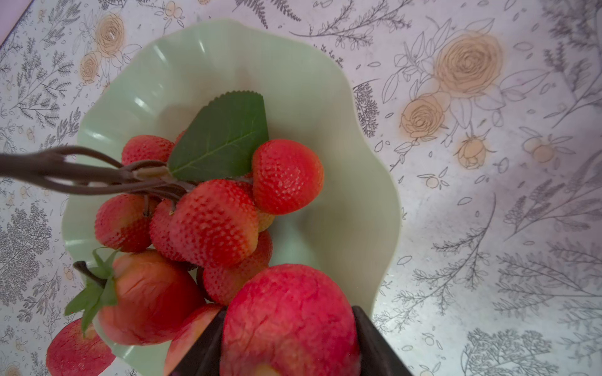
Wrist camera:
If horizontal pixel positions are counted from the image's right edge, is the dark stem at <99, 279>'s value smaller or larger than the gripper's?
larger
If someone said the camera shows the dark stem at <99, 279> on the gripper's left, would you disagree or agree?
agree
